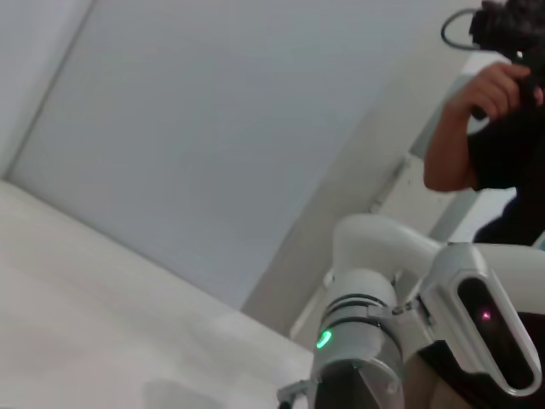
the surface at <255, 54> vs the surface at <454, 211> closest: the surface at <255, 54>
more remote of the surface at <14, 46> and the surface at <192, 118>: the surface at <192, 118>
the surface at <346, 63> → the surface at <182, 72> length: 215 mm
sensor-to-surface at <346, 63> distance: 677 mm
est. distance the surface at <104, 241> to the surface at <454, 211>: 1067 mm
the surface at <182, 72> range from camera: 687 mm
the surface at <104, 241> distance from lens: 733 mm
dist the surface at <255, 54> to the surface at <14, 46>: 285 mm
